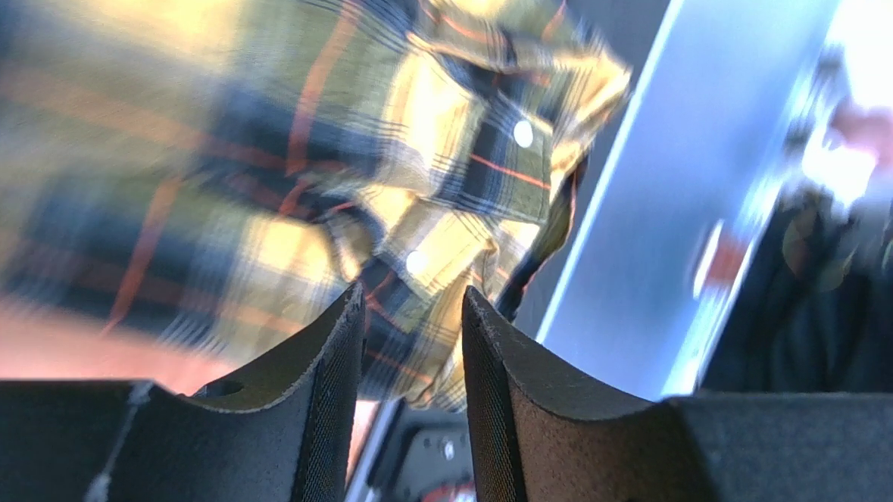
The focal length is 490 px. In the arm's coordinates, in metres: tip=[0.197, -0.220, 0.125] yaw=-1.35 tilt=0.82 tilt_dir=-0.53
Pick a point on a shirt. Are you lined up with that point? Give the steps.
Shirt: pixel (235, 135)
Spot straight below the gripper: (268, 214)
Gap right in the image ≈ -0.013 m
Gap up in the image ≈ 0.039 m
Image right, in the arm's axes = (cos(yaw), sin(yaw)) = (cos(-1.35), sin(-1.35)) = (0.219, -0.976)
Image up, in the arm's axes = (-sin(yaw), cos(yaw)) = (0.976, 0.219)
Move = gap right * image right + gap up * image up = -0.013 * (0.219, -0.976) + 0.039 * (0.976, 0.219) = (0.035, 0.021) m
Target = tip + move = (0.197, -0.220) + (0.035, 0.021) = (0.232, -0.199) m
Distance to move = sqrt(0.035^2 + 0.021^2) = 0.041 m
Lined up (within 0.02 m)? 0.041 >= 0.02, so no
